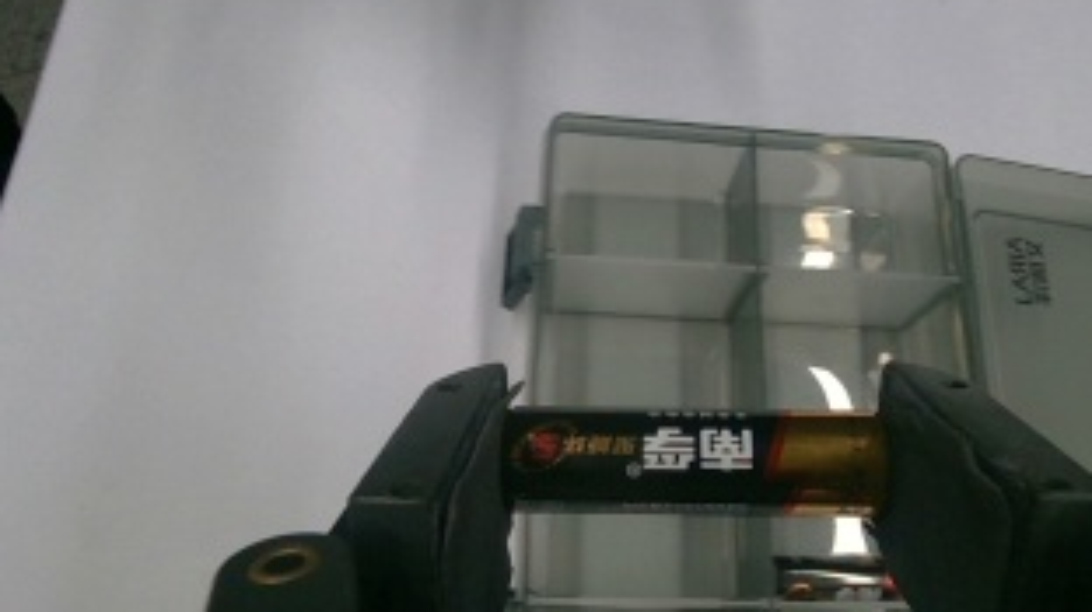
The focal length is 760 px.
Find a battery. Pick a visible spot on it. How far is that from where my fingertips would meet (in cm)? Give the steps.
Where the fingertips would meet: pixel (689, 415), depth ~ 11.2 cm
Battery: pixel (596, 463), depth ~ 8.3 cm
Forward = object depth - fingertip depth = 8.3 - 11.2 = -2.9 cm
Right of the fingertips ~ -1.2 cm
Down from the fingertips ~ 0.4 cm
Straight-line distance = sqrt(forward**2 + right**2 + down**2) = sqrt((-2.9)**2 + (-1.2)**2 + 0.4**2) = 3.2 cm
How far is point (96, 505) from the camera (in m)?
0.231
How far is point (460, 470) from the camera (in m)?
0.073
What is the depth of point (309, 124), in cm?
27.6
